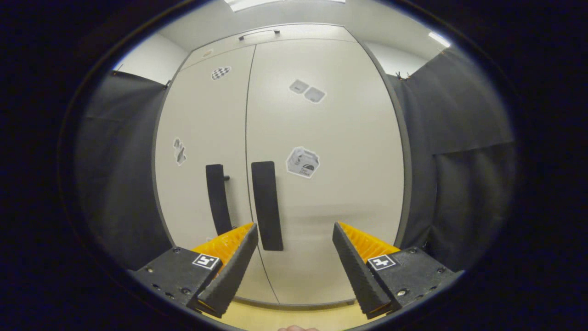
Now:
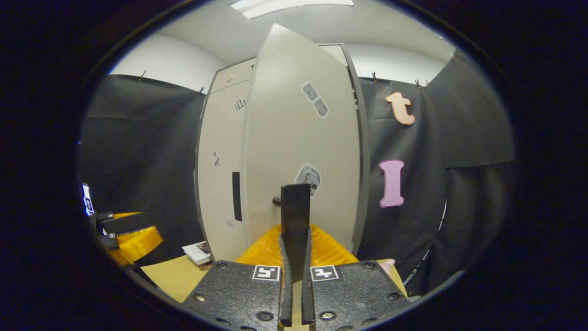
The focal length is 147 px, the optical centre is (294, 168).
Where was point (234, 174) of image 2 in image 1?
[209, 166]
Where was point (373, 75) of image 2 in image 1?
hidden
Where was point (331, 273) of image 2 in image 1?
on the gripper
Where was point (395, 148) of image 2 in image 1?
hidden
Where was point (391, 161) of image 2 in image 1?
hidden
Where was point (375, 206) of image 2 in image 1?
hidden
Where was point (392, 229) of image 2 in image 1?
hidden
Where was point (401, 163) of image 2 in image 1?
hidden
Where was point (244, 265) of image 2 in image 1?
on the gripper
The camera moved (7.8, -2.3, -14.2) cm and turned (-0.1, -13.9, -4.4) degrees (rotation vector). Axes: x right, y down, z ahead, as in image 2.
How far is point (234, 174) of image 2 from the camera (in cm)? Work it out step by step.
Same point in image 1: (209, 166)
Lens distortion: too large to triangulate
Estimated depth ≈ 36.2 cm
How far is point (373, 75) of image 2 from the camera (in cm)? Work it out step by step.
Same point in image 1: hidden, so can't triangulate
Estimated depth ≈ 81.9 cm
